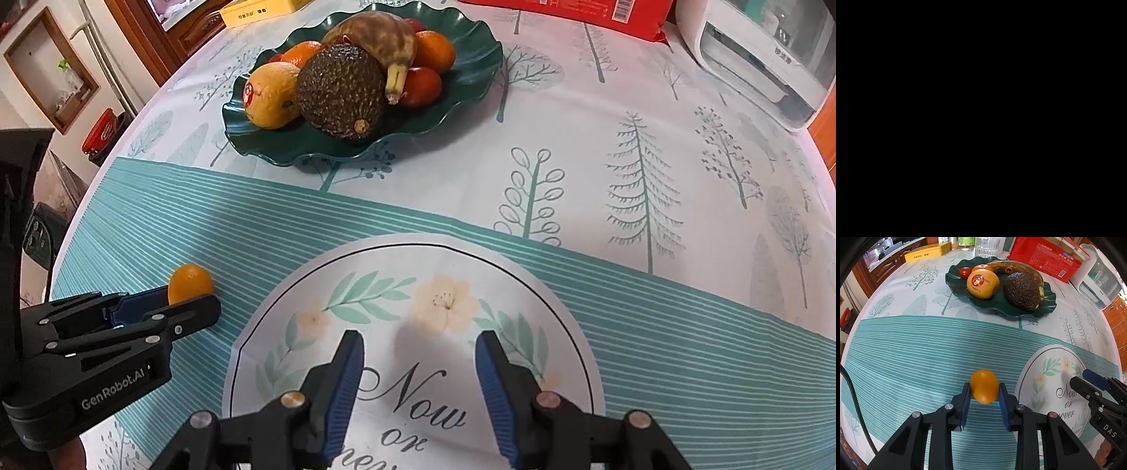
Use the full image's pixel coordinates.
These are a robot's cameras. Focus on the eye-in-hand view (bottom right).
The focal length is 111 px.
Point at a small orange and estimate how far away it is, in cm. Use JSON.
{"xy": [984, 386], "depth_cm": 10.3}
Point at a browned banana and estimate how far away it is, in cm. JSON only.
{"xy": [1019, 269], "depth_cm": 14.6}
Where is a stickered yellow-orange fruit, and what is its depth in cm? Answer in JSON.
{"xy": [983, 284], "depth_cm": 13.5}
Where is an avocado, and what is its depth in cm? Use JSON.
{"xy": [1022, 291], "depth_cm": 13.3}
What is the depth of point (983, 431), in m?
0.113
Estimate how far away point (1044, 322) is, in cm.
17.9
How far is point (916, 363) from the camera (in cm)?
13.1
